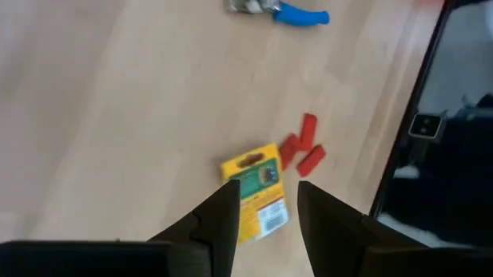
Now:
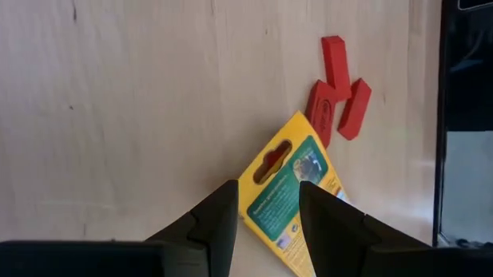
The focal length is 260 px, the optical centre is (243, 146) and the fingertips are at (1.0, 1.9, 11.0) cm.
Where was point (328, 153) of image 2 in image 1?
[283, 174]
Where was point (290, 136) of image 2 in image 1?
[265, 152]
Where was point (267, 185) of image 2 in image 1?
[243, 170]
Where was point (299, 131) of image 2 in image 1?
[270, 152]
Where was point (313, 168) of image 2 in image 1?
[269, 175]
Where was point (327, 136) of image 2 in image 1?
[285, 164]
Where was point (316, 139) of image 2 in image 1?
[277, 161]
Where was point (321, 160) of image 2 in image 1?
[275, 174]
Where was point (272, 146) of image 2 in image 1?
[253, 152]
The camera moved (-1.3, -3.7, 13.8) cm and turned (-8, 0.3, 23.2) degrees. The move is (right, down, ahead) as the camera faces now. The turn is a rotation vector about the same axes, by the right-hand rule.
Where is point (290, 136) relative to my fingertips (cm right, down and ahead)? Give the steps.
In image 1: (265, 152)
Lens distortion: small
Corrected for the turn = (265, 152) rotated by (8, -0.3, -23.2) degrees = (257, 108)
Shift in x = 257 - 290 = -33 px
Pixels from centre = 257 - 243 = 14 px
Depth = (focal length * move right - pixels from centre * move ahead) / shift = (260 * (-1.3) - 14 * 13.8) / (-33) = (-338 - 193.2) / (-33) = -531.2 / (-33) = 16.1 cm
Right of the camera = (x - centre x) * depth / focal length = (290 - 243) * 16.1 / 260 = 2.9 cm
Down from the camera = (y - centre y) * depth / focal length = (136 - 146) * 16.1 / 260 = -0.6 cm
Offset = (right, down, depth) - fingertips = (2.9, -0.6, 16.1) - (1.0, 1.9, 11.0) = (1.9, -2.5, 5.1) cm
Between the fingers? no
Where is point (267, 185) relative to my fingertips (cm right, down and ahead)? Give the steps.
In image 1: (243, 170)
Lens distortion: small
Corrected for the turn = (243, 170) rotated by (8, -0.3, -23.2) degrees = (244, 133)
Shift in y = 133 - 185 = -52 px
Pixels from centre = 133 - 146 = -13 px
Depth = (focal length * move down - pixels from centre * move ahead) / shift = (260 * (-3.7) - (-13) * 13.8) / (-52) = (-962 - (-179.4)) / (-52) = -782.6 / (-52) = 15.1 cm
Right of the camera = (x - centre x) * depth / focal length = (267 - 243) * 15.1 / 260 = 1.4 cm
Down from the camera = (y - centre y) * depth / focal length = (185 - 146) * 15.1 / 260 = 2.3 cm
Offset = (right, down, depth) - fingertips = (1.4, 2.3, 15.1) - (1.0, 1.9, 11.0) = (0.4, 0.4, 4.1) cm
Between the fingers? no
